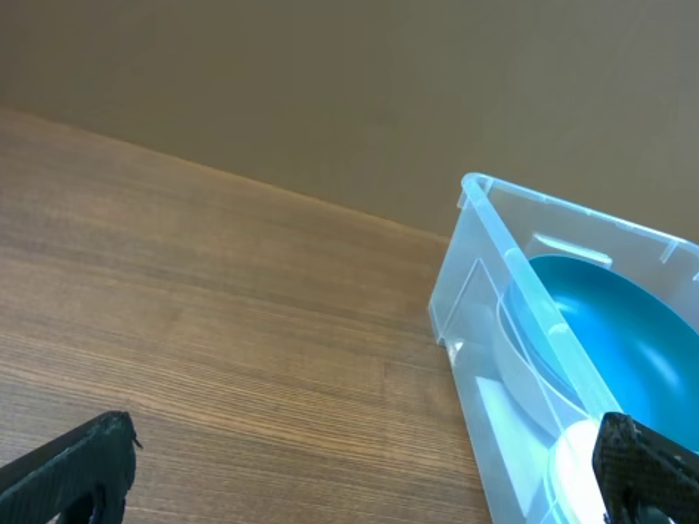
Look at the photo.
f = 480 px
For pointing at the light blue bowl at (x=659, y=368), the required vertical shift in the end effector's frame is down.
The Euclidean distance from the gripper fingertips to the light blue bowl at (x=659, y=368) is 431 millimetres.
